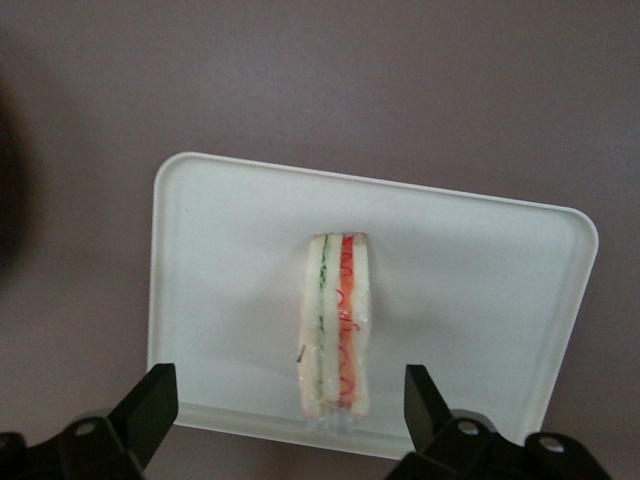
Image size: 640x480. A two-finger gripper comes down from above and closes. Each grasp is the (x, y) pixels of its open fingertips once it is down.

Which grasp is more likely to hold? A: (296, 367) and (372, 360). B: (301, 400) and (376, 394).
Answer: A

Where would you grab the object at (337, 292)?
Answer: [[289, 323], [379, 325]]

